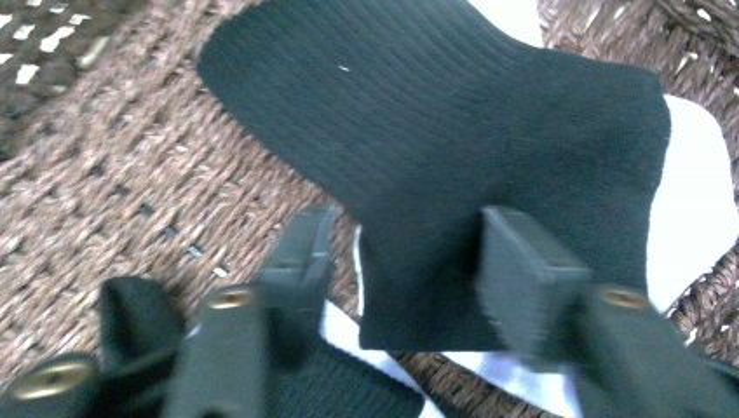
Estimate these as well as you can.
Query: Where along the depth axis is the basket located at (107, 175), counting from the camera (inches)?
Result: 5.8 in
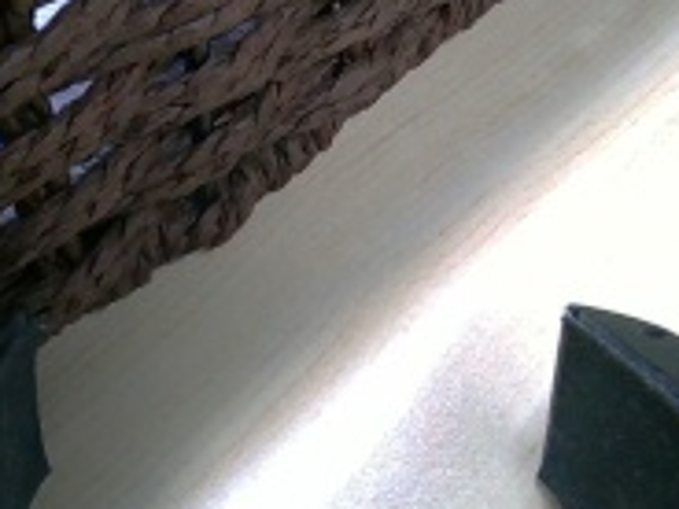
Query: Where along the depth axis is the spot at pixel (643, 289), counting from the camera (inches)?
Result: 5.1 in
